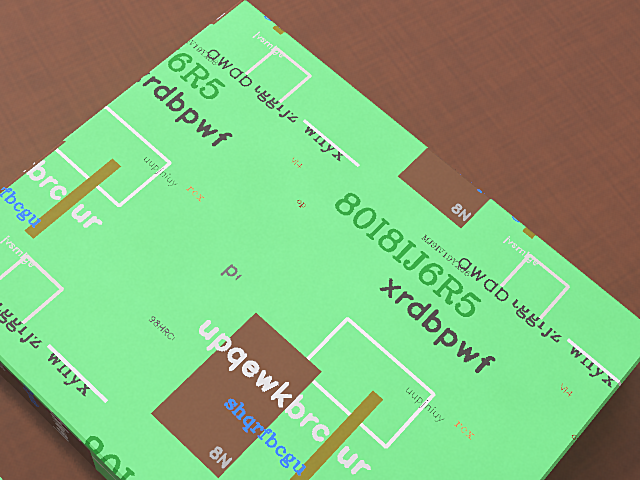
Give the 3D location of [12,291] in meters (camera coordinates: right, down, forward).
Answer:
(-0.077, 0.013, 0.269)

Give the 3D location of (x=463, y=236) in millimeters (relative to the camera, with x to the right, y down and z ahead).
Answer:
(39, -1, 289)

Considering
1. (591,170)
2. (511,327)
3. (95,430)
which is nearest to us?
(95,430)

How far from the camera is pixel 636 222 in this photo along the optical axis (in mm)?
323

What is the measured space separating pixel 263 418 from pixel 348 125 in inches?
3.48

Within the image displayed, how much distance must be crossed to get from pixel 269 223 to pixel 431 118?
0.075 metres

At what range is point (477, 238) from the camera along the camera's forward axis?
0.290m

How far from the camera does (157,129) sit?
0.294 metres

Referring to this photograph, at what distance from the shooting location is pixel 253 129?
0.297 metres

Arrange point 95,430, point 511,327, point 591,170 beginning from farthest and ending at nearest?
point 591,170 → point 511,327 → point 95,430

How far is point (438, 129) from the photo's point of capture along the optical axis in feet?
1.083

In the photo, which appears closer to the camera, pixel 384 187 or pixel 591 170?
pixel 384 187

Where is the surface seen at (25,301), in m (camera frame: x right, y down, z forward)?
(-0.074, 0.015, 0.268)

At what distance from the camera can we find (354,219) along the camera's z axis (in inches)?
11.34

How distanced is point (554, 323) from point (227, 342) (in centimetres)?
8.6

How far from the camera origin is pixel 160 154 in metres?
0.291

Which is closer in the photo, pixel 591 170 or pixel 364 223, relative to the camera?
pixel 364 223

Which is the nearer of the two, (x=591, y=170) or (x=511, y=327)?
(x=511, y=327)

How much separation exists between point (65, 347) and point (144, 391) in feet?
0.074

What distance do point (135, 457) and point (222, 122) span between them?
3.79 inches

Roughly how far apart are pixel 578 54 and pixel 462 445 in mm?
148

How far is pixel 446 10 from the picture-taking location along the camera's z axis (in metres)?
0.351

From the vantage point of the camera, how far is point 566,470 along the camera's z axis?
0.940ft
